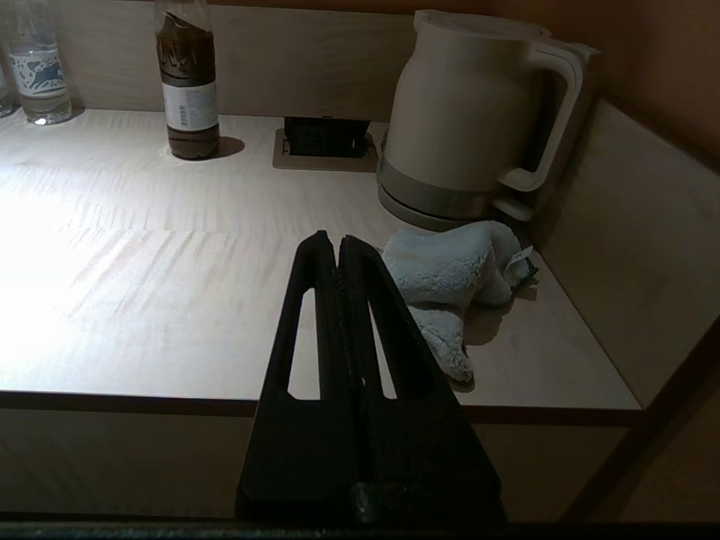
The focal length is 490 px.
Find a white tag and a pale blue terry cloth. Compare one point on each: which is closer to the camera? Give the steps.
White tag: pixel (188, 102), depth ≈ 56.0 cm
Pale blue terry cloth: pixel (458, 267), depth ≈ 35.0 cm
Comparison: 35.0 < 56.0
Answer: pale blue terry cloth
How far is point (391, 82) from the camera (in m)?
0.69
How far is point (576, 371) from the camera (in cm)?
35.9
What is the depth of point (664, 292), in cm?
32.0
